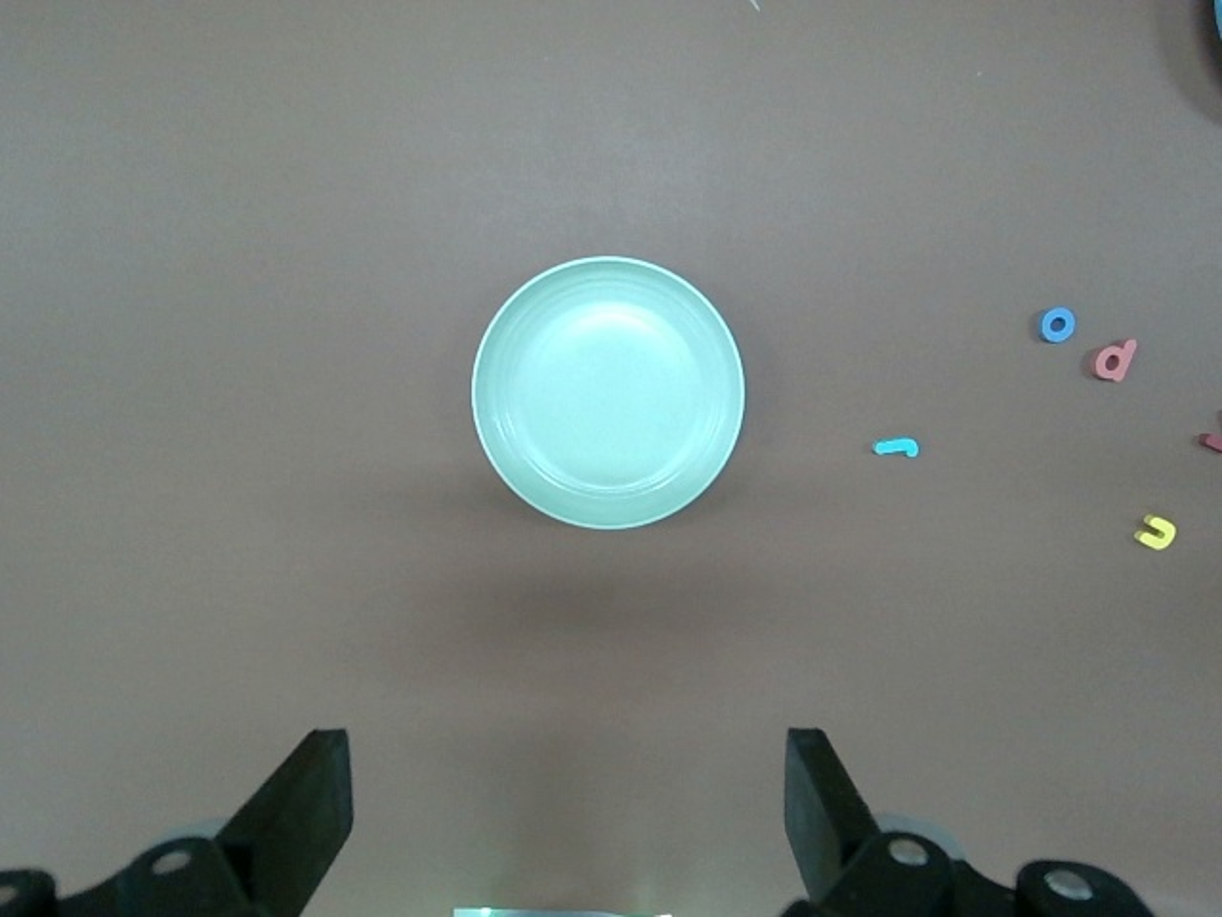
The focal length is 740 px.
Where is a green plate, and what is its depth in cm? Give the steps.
Location: (608, 367)
Edge pixels: (512, 297), (704, 488)
Apparent size = sqrt((704 - 512)**2 + (488 - 297)**2) = 271 px
Actual size ~ 19.6 cm
Distance from the camera = focal length * actual size / apparent size = 740 * 19.6 / 271 = 53.5 cm
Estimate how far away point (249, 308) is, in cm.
54.8
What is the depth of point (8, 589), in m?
0.592
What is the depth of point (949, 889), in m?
0.098
